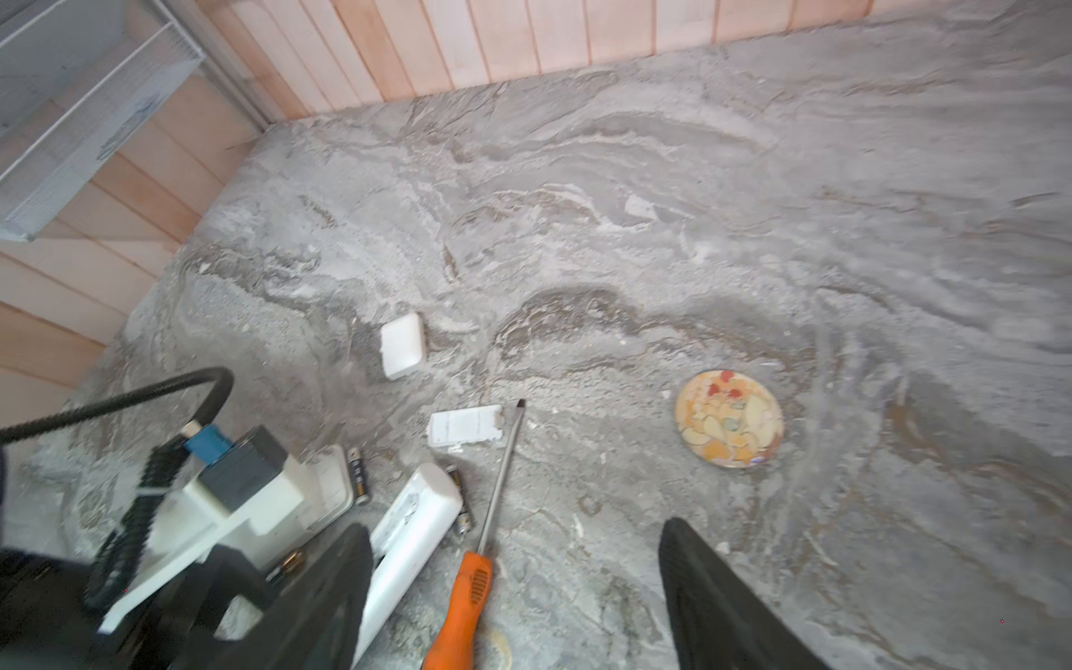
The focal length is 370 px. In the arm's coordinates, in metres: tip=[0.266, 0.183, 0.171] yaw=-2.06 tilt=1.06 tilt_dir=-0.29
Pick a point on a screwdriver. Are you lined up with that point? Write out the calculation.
Screwdriver: pixel (452, 647)
Where the gripper would land if lowered straight down: (599, 560)
Error right in the picture: about -0.084 m
Error up in the picture: about -0.039 m
Picture right, in the arm's axes = (cos(yaw), sin(yaw)) = (cos(-2.06), sin(-2.06)) = (-0.470, -0.883)
Picture up, in the arm's axes = (-sin(yaw), cos(yaw)) = (0.883, -0.470)
Move = error right * picture right + error up * picture up = -0.084 * (-0.470, -0.883) + (-0.039) * (0.883, -0.470) = (0.005, 0.093) m
New position = tip + move = (0.266, 0.183) + (0.005, 0.093) = (0.271, 0.276) m
Distance to move = sqrt(0.005^2 + 0.093^2) = 0.093 m
Lined up (within 0.02 m)? 0.093 >= 0.02, so no
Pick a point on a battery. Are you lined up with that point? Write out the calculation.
Battery: pixel (363, 496)
Where the gripper would land if lowered straight down: (599, 560)
Error right in the picture: about -0.172 m
Error up in the picture: about 0.043 m
Picture right, in the arm's axes = (cos(yaw), sin(yaw)) = (cos(-2.06), sin(-2.06)) = (-0.470, -0.883)
Picture up, in the arm's axes = (-sin(yaw), cos(yaw)) = (0.883, -0.470)
Move = error right * picture right + error up * picture up = -0.172 * (-0.470, -0.883) + 0.043 * (0.883, -0.470) = (0.119, 0.132) m
New position = tip + move = (0.266, 0.183) + (0.119, 0.132) = (0.385, 0.315) m
Distance to move = sqrt(0.119^2 + 0.132^2) = 0.178 m
Lined up (within 0.02 m)? 0.178 >= 0.02, so no
